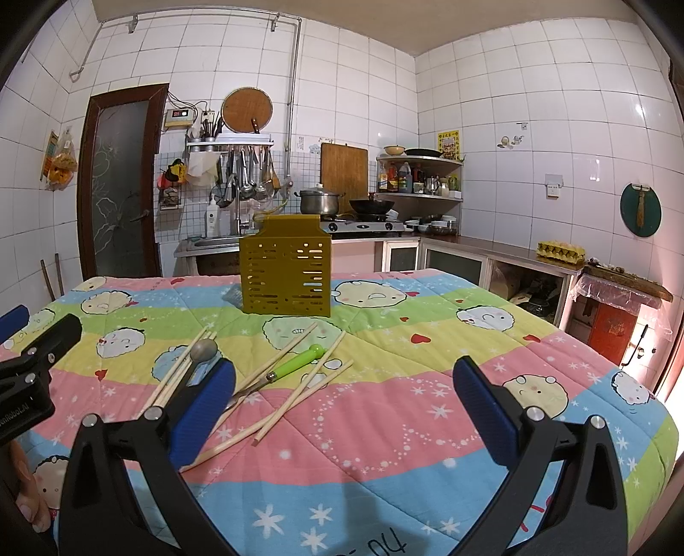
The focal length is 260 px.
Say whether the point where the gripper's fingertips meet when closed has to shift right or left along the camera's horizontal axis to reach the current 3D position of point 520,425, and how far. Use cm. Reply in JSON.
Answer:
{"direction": "right", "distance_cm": 5.2}

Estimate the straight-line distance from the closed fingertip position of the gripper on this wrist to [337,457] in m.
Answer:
0.104

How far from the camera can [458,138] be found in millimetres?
1916

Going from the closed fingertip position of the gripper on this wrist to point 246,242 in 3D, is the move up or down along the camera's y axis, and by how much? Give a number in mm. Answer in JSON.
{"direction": "up", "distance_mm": 98}

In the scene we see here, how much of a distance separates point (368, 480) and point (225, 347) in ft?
0.813

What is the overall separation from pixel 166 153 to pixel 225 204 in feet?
1.894

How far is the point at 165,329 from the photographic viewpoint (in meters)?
0.343

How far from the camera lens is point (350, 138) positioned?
1.952 metres

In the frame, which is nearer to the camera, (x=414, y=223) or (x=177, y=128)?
(x=177, y=128)

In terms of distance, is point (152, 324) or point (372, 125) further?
point (372, 125)

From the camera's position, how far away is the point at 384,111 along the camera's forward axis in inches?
80.52

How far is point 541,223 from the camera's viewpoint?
1463 millimetres

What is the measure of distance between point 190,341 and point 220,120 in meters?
1.702

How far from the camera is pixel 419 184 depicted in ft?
6.723

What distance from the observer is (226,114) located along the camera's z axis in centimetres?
140.3

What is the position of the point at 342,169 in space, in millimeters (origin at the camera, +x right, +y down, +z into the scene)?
(-6, -880, 1960)

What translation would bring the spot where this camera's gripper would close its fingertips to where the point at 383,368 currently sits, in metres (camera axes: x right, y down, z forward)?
(0.045, 0.063, 0.156)

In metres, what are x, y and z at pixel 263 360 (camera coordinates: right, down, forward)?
(-0.094, 0.095, 0.294)

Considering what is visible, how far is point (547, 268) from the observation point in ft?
3.368

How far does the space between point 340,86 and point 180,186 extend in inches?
59.16

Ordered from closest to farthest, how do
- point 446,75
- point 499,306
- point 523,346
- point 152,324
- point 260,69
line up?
point 523,346
point 152,324
point 499,306
point 260,69
point 446,75

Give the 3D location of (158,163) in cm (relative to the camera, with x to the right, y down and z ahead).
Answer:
(-120.4, -76.9, 128.4)

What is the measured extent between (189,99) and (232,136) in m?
0.470

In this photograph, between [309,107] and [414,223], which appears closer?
[309,107]

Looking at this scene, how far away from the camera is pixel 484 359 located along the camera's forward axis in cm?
28.3

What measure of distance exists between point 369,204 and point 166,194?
1302mm

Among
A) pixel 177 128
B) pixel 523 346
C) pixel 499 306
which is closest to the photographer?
pixel 523 346
